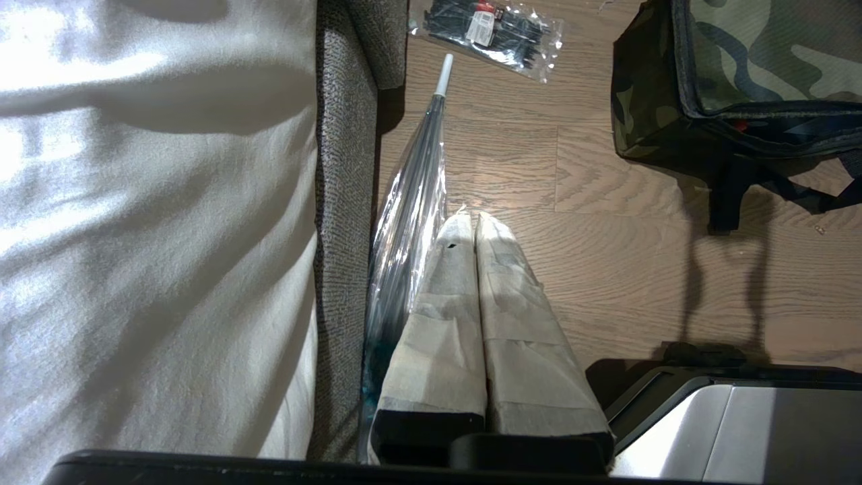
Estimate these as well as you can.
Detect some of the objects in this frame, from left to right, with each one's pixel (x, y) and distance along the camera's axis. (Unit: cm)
white blanket: [157, 157]; 14.7 cm
gray fabric sofa: [361, 44]; 41.0 cm
clear plastic umbrella: [413, 213]; 62.8 cm
clear plastic packet: [515, 36]; 65.5 cm
camouflage bag: [721, 93]; 47.3 cm

